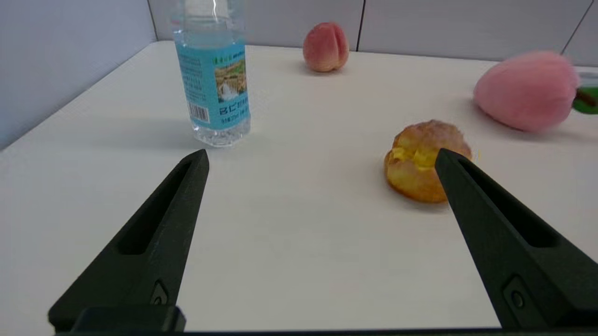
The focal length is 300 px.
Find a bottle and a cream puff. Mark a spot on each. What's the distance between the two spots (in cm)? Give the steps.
Bottle: pixel (214, 88), depth ≈ 28.9 cm
Cream puff: pixel (420, 164), depth ≈ 26.7 cm
Gap in the image plane ≈ 20.3 cm
Depth gap = 28.9 - 26.7 = 2.2 cm
Straight-line distance = √(gap in the image plane² + depth gap²) = √(20.3² + 2.2²) = 20.4 cm
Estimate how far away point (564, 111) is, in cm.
35.7
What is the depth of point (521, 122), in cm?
37.4
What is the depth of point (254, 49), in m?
0.59
